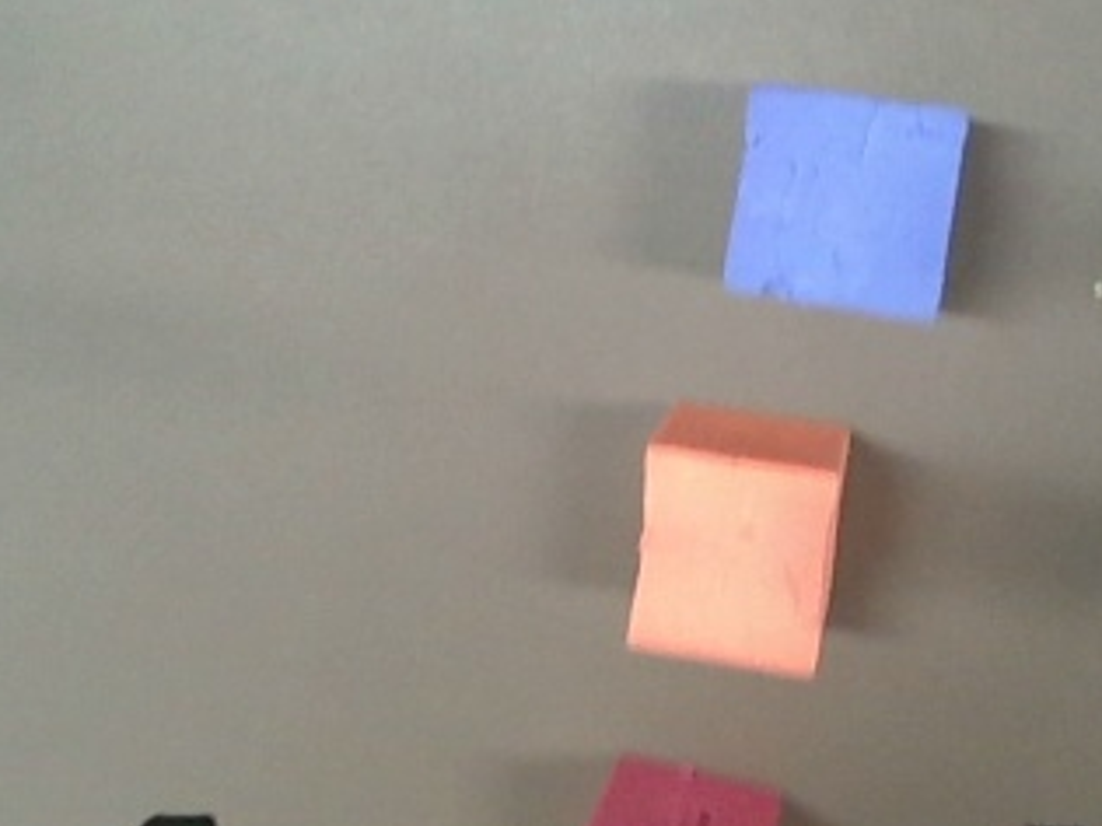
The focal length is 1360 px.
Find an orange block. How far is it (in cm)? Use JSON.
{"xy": [739, 488], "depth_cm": 39.7}
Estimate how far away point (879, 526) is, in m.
0.456
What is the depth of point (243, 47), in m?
0.453
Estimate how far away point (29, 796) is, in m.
0.525
